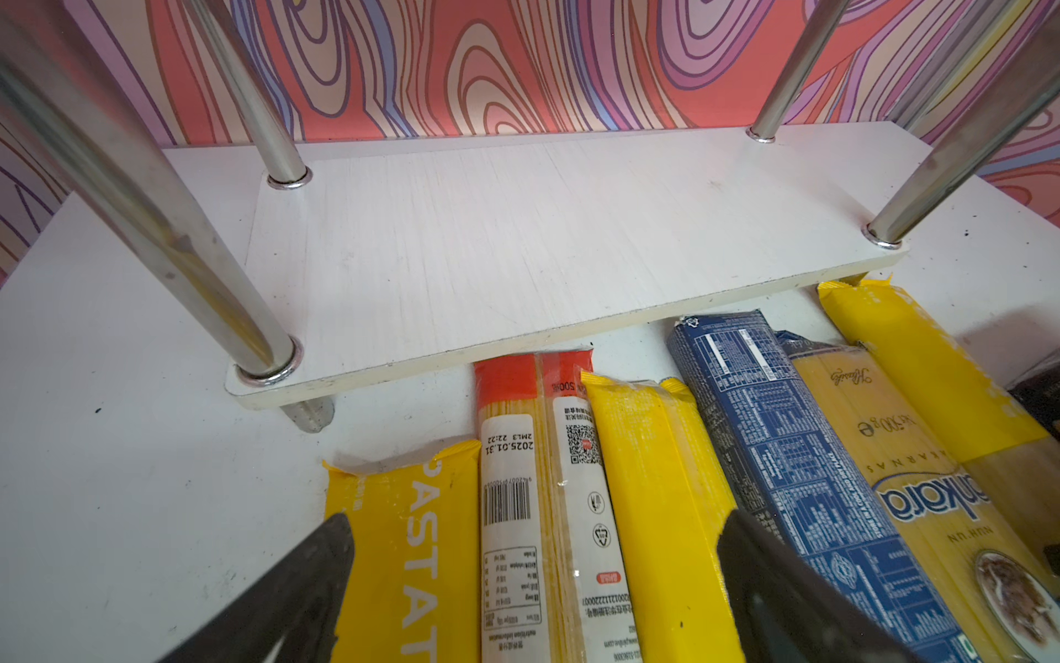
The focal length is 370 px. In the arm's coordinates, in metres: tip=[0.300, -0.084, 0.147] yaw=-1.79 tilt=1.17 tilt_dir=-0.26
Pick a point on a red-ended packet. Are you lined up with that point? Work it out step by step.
Red-ended packet: pixel (511, 437)
Where the gripper would land if lowered vertically: (507, 596)
Gap right in the picture ≈ 0.000 m
Gap up in the picture ≈ 0.075 m
Picture right, in the arm's axes = (cos(yaw), sin(yaw)) = (cos(-1.79), sin(-1.79)) = (-0.217, -0.976)
Picture up, in the arm's axes = (-sin(yaw), cos(yaw)) = (0.976, -0.217)
Move = gap right × picture right + gap up × picture up = 0.000 × (-0.217, -0.976) + 0.075 × (0.976, -0.217) = (0.073, -0.016) m
New position = tip + move = (0.300, -0.084) + (0.073, -0.016) = (0.373, -0.100) m
Length of the move = √(0.073² + (-0.016)²) = 0.075 m
Lined up (within 0.02 m)? 0.075 ≥ 0.02, so no
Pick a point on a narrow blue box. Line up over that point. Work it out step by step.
Narrow blue box: pixel (774, 459)
Where the gripper would land if lowered vertically: (507, 596)
Gap right in the picture ≈ 0.157 m
Gap up in the picture ≈ 0.063 m
Picture right, in the arm's axes = (cos(yaw), sin(yaw)) = (cos(-1.79), sin(-1.79)) = (-0.217, -0.976)
Picture up, in the arm's axes = (-sin(yaw), cos(yaw)) = (0.976, -0.217)
Move = gap right × picture right + gap up × picture up = 0.157 × (-0.217, -0.976) + 0.063 × (0.976, -0.217) = (0.027, -0.167) m
New position = tip + move = (0.300, -0.084) + (0.027, -0.167) = (0.327, -0.251) m
Length of the move = √(0.027² + (-0.167)²) = 0.169 m
Lined up already (within 0.02 m)? 0.169 ≥ 0.02, so no
